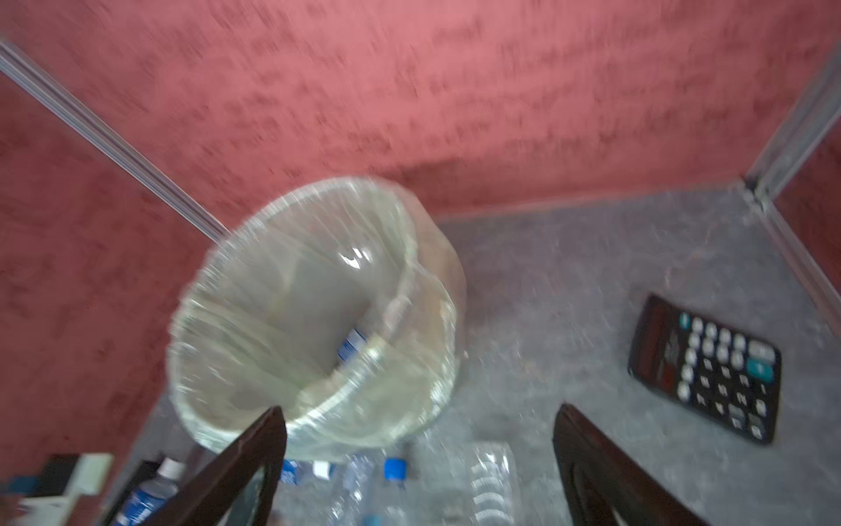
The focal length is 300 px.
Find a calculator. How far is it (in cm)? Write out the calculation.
Location: (705, 364)
Endpoints: (692, 410), (728, 325)
Apparent size = sqrt((728 - 692)^2 + (410 - 325)^2) = 92 px
True size ≈ 11.6 cm
Depth = focal length * true size / apparent size = 300 * 11.6 / 92 = 37.8 cm
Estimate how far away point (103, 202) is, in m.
0.618
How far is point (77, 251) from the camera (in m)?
0.579
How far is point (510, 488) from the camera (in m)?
0.372
